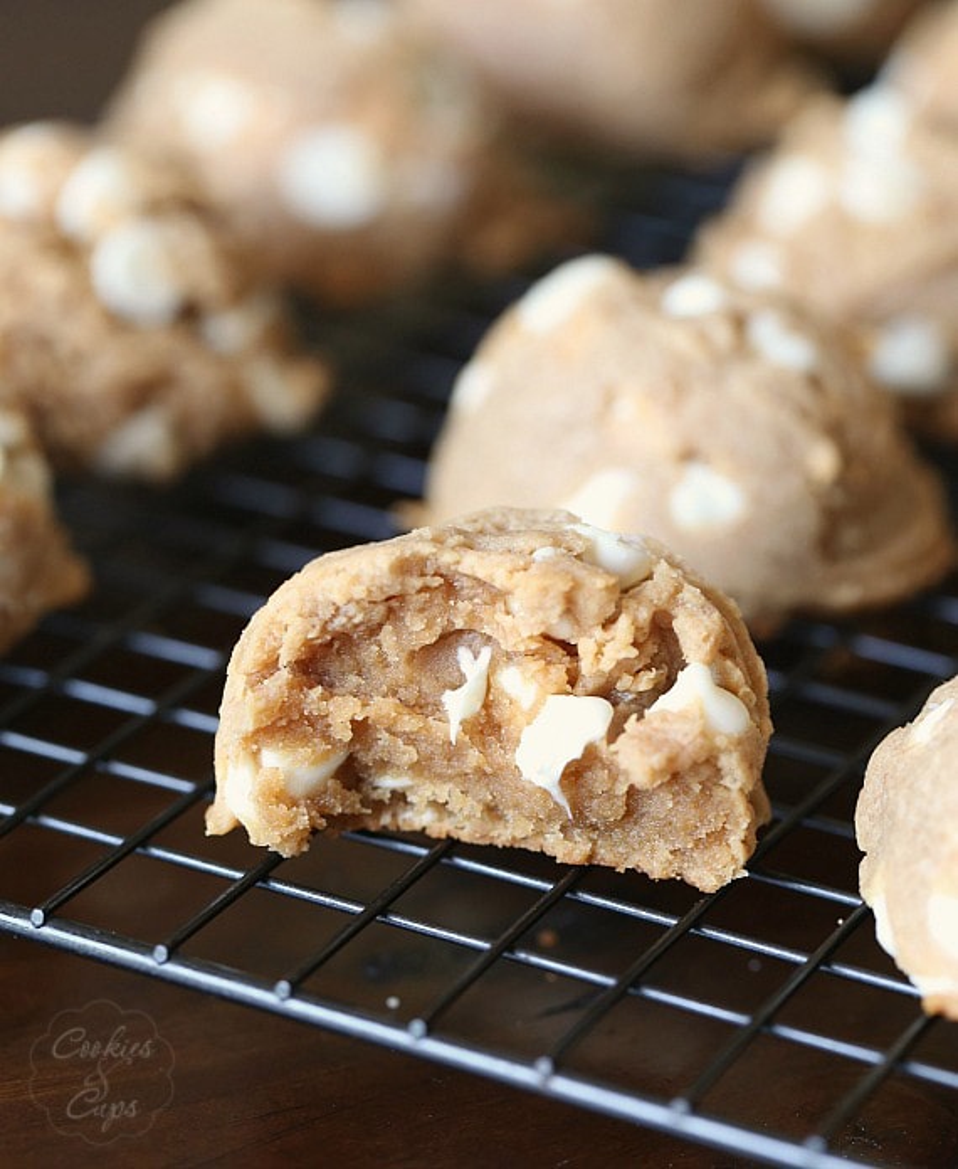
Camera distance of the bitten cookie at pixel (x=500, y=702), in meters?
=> Its depth is about 0.278 m.
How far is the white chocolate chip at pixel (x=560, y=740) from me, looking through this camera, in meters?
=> 0.274 m.
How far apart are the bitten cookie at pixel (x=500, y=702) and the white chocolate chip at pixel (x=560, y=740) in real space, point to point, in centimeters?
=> They're about 0.8 cm apart.
